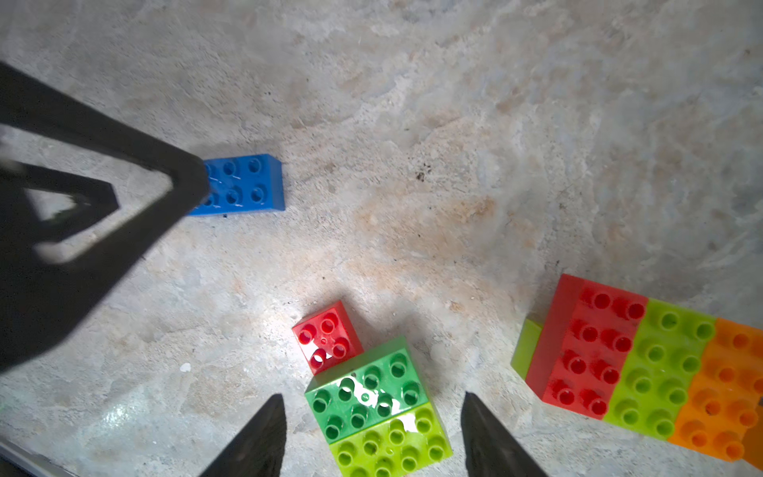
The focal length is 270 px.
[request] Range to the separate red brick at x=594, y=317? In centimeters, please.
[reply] 13.6 cm
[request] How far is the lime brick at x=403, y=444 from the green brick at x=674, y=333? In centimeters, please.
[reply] 14.6 cm
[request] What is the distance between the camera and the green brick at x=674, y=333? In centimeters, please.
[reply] 13.0 cm
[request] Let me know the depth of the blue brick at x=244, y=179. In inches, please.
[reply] 6.5 in
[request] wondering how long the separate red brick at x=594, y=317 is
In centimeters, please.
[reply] 6.1 cm
